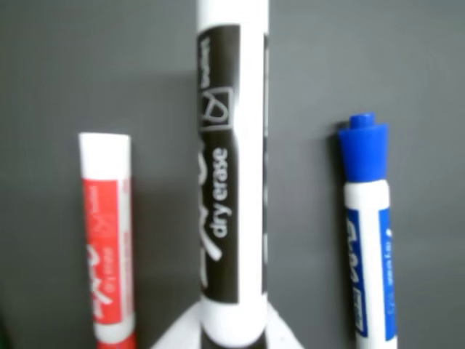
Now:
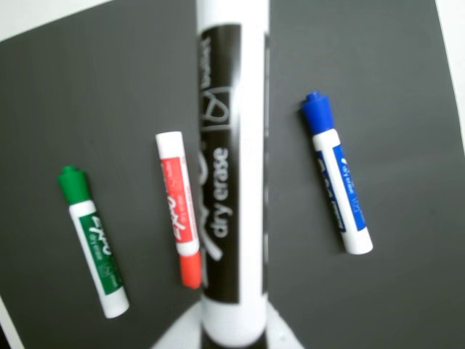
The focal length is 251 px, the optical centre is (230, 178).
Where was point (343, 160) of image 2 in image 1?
[388, 232]
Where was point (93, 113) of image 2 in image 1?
out of view
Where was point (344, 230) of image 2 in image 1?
[364, 335]
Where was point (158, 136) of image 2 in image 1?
[83, 137]
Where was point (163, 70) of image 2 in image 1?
[117, 24]
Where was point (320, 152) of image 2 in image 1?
[356, 212]
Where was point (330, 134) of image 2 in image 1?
[378, 189]
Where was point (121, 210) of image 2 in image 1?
[14, 245]
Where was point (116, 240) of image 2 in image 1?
[3, 289]
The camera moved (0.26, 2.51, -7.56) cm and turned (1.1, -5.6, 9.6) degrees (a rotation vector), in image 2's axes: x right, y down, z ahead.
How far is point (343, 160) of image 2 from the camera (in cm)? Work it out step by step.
Same point in image 1: (388, 232)
Lens distortion: small
Corrected for the turn = (388, 232) rotated by (-1.1, 5.6, -9.6) degrees = (433, 210)
Shift in x = 433 − 343 = 90 px
Pixels from centre = 433 − 230 = 203 px
Depth = (focal length × move right − pixels from centre × move ahead) ÷ shift = (251 × 0.26 − 203 × (-7.56)) ÷ 90 = (65.26 − (-1534.68)) ÷ 90 = 1599.94 ÷ 90 = 17.8 cm
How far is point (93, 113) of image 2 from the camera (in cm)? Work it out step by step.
Same point in image 1: out of view, so can't triangulate
Estimated depth ≈ 19.7 cm
